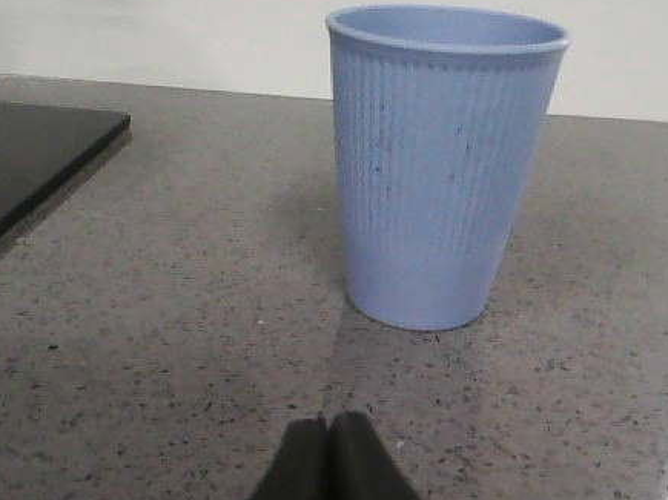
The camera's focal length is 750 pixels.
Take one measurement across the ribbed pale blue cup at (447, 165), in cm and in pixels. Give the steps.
True size ≈ 12.3 cm
Endpoints: (447, 6), (447, 328)
Size in pixels = 328 − 6 = 322 px
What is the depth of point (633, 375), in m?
0.27
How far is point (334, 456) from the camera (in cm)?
9.8
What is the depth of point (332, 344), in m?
0.27
